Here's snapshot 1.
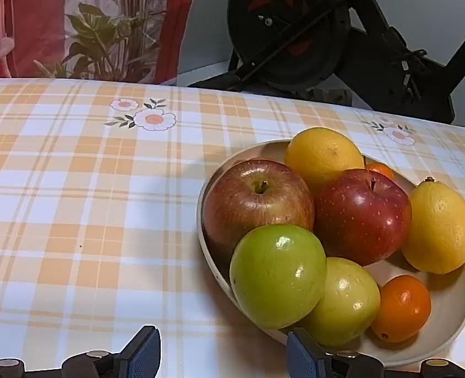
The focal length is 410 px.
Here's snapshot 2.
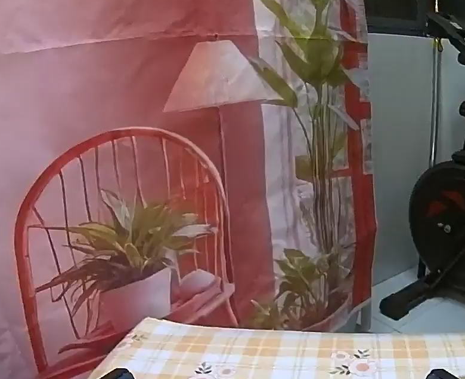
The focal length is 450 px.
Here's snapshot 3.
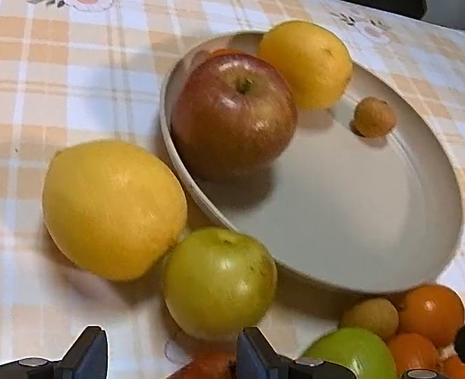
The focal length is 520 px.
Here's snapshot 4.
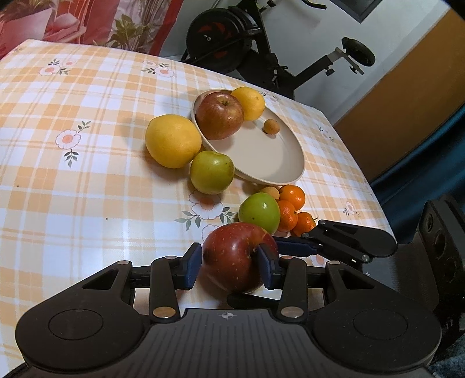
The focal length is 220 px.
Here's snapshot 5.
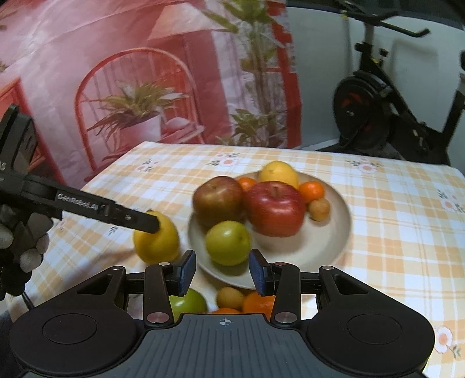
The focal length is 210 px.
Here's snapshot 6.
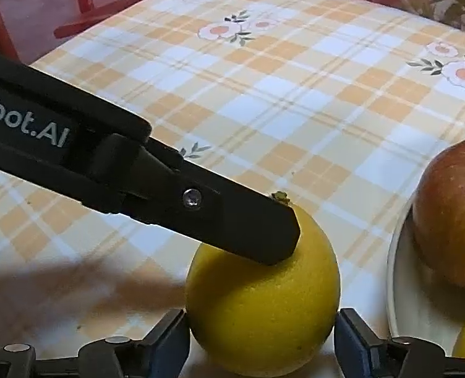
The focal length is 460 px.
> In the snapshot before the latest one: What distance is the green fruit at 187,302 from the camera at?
approx. 16cm
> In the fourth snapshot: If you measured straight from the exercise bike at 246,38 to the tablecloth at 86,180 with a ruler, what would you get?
approx. 127cm
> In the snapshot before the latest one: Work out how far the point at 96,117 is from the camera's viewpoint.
approx. 56cm
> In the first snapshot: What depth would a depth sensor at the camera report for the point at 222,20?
approx. 155cm
